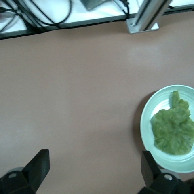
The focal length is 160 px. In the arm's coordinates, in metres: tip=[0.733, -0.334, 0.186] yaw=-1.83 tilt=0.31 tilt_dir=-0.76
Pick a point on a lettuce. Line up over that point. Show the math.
Lettuce: at (174, 129)
Where the gripper would land: (88, 142)
Gap right in the image ≈ 0.198 m
Gap up in the image ≈ 0.022 m
Image right, in the arm's axes = (cos(yaw), sin(yaw)) = (cos(-1.83), sin(-1.83)) = (-0.256, -0.967)
Image up, in the arm's axes = (-sin(yaw), cos(yaw)) = (0.967, -0.256)
Move = gap right * image right + gap up * image up = 0.198 * (-0.256, -0.967) + 0.022 * (0.967, -0.256) = (-0.029, -0.197) m
New position = tip + move = (0.733, -0.334) + (-0.029, -0.197) = (0.704, -0.531) m
Length of the move = sqrt((-0.029)^2 + (-0.197)^2) = 0.199 m
Lined up to begin with (within 0.02 m)? 0.199 >= 0.02, so no
